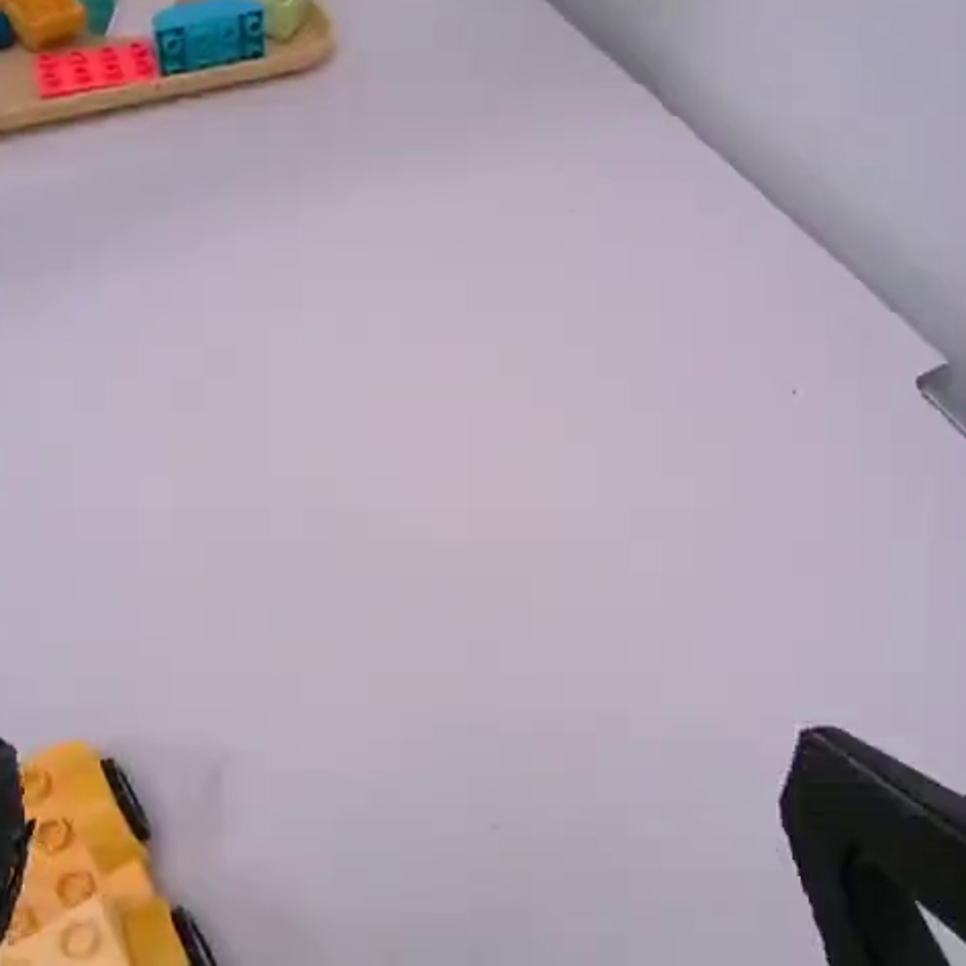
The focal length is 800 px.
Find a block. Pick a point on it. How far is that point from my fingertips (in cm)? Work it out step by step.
Where the fingertips would meet: at (408, 778), depth ≈ 9.5 cm
Block: at (217, 31), depth ≈ 43.3 cm
Forward = object depth - fingertip depth = 43.3 - 9.5 = 33.8 cm
Right of the fingertips ≈ -10.2 cm
Down from the fingertips ≈ -28.2 cm
Distance = √(forward² + right² + down²) = √(33.8² + (-10.2)² + (-28.2)²) = 45.2 cm
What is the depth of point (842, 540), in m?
0.324
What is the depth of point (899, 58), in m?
0.377
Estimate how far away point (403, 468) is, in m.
0.325
